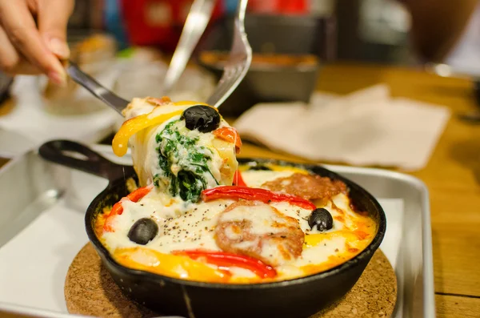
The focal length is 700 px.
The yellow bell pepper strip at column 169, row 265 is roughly 1.1 centimeters across.
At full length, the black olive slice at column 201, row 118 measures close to 2.1 centimeters.
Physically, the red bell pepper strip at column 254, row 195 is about 6.2 centimeters in length.
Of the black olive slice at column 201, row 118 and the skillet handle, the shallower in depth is the black olive slice.
